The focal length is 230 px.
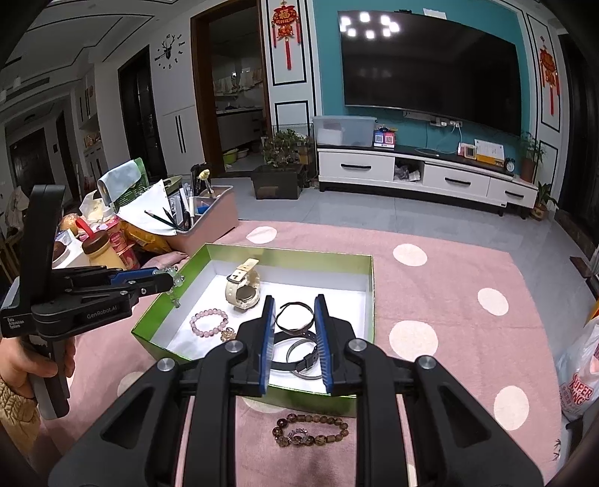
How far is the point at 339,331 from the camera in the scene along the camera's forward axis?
0.091 metres

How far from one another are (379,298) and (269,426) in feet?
0.807

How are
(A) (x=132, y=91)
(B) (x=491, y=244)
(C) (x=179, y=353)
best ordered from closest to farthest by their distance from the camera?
(C) (x=179, y=353) → (B) (x=491, y=244) → (A) (x=132, y=91)

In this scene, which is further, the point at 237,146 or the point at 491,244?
the point at 237,146

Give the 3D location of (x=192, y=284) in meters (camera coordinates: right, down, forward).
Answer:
(-0.168, 0.066, 0.345)

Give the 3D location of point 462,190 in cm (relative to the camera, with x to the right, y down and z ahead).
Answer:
(130.7, -41.5, 143.3)

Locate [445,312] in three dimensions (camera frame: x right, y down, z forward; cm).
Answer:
(23.2, 10.8, 29.1)

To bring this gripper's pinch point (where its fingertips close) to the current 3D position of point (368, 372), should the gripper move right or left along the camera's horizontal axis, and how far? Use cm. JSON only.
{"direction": "right", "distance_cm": 2.2}

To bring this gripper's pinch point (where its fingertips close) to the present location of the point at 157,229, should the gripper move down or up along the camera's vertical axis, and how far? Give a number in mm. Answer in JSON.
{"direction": "up", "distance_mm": 66}

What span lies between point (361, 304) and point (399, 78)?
1.886m

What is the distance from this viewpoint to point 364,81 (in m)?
1.473

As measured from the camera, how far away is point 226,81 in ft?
10.691

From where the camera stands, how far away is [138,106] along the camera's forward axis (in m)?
2.658

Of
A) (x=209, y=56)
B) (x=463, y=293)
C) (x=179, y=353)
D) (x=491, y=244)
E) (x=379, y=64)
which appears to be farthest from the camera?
(x=209, y=56)

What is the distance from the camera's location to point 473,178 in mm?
1341

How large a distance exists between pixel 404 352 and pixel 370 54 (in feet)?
6.640

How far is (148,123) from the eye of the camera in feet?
9.316

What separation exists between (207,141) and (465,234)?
270.2cm

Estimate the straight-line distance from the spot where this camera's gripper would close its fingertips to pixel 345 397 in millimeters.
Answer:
101

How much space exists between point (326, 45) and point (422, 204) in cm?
156.9

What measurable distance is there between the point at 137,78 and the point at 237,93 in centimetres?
188.6

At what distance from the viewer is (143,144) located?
306.3 centimetres

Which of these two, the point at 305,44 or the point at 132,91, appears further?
the point at 132,91

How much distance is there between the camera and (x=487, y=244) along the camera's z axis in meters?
1.116

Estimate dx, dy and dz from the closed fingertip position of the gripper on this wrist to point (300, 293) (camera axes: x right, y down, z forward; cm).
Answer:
(0.5, 4.4, 23.2)

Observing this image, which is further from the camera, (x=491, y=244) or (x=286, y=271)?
(x=491, y=244)

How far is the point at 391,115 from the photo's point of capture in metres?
1.610
